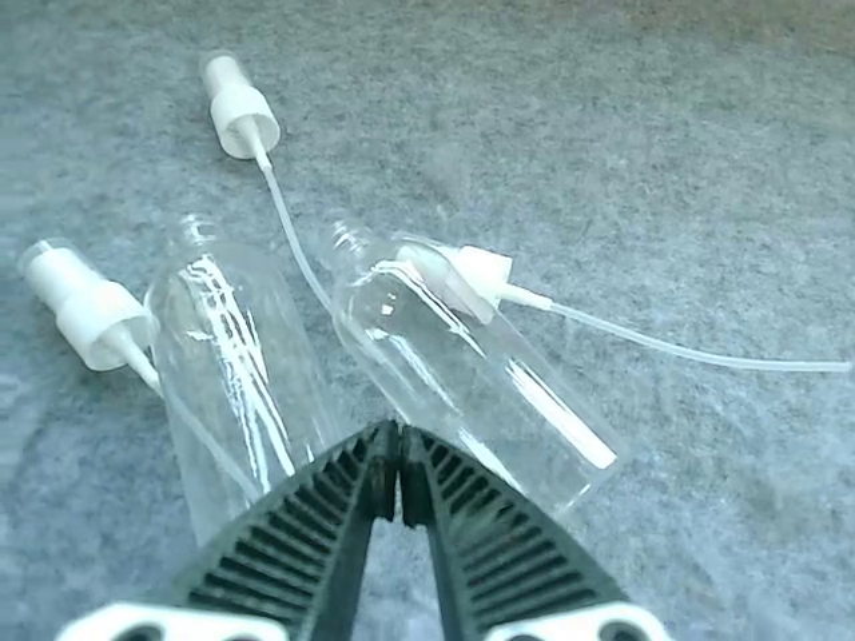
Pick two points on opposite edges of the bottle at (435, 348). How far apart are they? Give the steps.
Real span ≈ 12.0 cm
Opposite edges: (334, 242), (578, 497)
Apparent span = √((578 − 334)² + (497 − 242)²) = 353 px
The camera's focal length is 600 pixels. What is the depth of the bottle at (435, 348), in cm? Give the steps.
Distance from the camera = focal length × real span / apparent span = 600 × 12.0 / 353 = 20.4 cm
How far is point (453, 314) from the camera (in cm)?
20.8
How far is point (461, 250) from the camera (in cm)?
20.6
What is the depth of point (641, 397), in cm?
20.0
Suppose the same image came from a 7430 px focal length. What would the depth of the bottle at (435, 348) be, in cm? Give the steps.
Distance from the camera = focal length × real span / apparent span = 7430 × 12.0 / 353 = 252.6 cm
